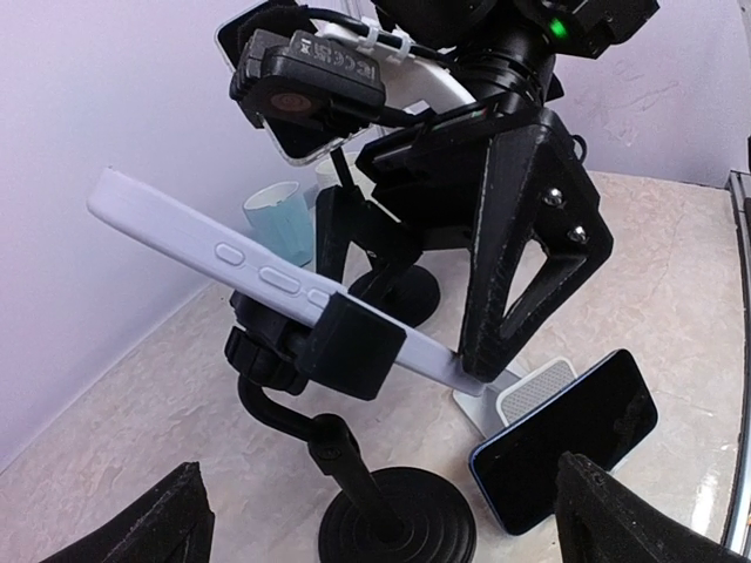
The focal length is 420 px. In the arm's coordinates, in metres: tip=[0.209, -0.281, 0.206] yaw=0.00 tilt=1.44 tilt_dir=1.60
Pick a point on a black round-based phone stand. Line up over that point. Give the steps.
Black round-based phone stand: at (439, 534)
Where the gripper would land: below the image
Error right in the image: about -0.007 m
Error up in the image: about 0.055 m
Image right, in the arm's axes = (cos(yaw), sin(yaw)) = (cos(0.00), sin(0.00)) = (1.000, 0.000)
Image up, in the arm's axes = (-sin(yaw), cos(yaw)) = (0.000, 1.000)
Move = error right * image right + error up * image up = -0.007 * (1.000, 0.000) + 0.055 * (0.000, 1.000) = (-0.007, 0.055) m
New position = tip + move = (0.209, -0.281) + (-0.007, 0.055) = (0.202, -0.226) m
Distance to move = sqrt((-0.007)^2 + 0.055^2) = 0.055 m
Lined up already (within 0.02 m)? 0.055 >= 0.02, so no
